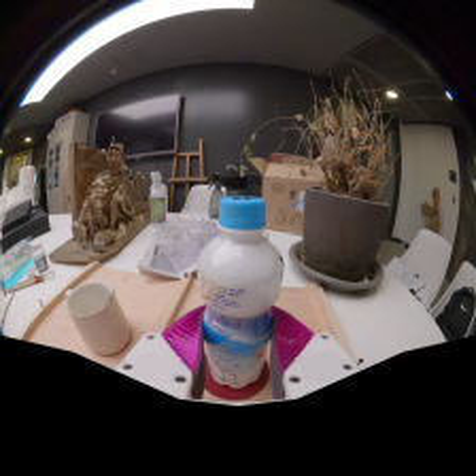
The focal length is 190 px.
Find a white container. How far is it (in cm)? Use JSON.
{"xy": [241, 273], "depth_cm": 9.5}
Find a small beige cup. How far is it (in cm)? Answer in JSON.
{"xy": [105, 330], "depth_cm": 16.4}
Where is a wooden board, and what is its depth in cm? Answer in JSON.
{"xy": [145, 300], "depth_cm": 30.6}
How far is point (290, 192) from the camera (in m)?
0.670
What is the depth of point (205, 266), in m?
0.103
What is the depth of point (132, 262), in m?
0.440
